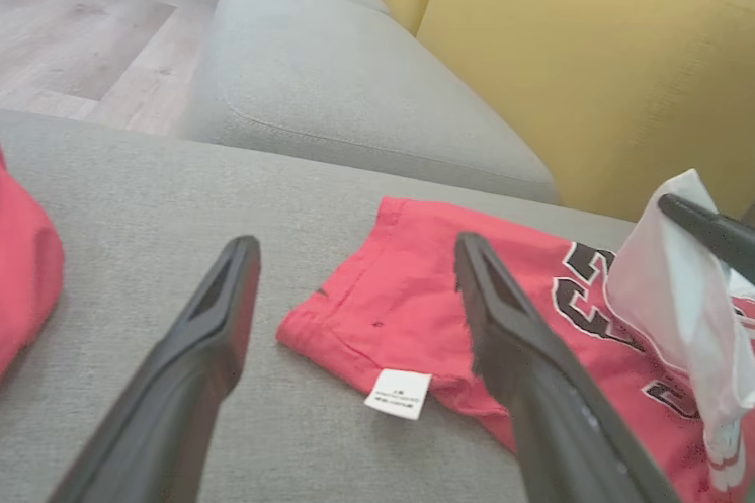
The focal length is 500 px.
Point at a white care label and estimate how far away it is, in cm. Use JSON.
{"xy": [396, 399], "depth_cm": 23.3}
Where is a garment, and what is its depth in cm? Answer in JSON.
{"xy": [382, 318], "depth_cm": 29.3}
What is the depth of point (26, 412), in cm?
19.5
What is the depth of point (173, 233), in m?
0.312
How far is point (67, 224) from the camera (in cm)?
29.2
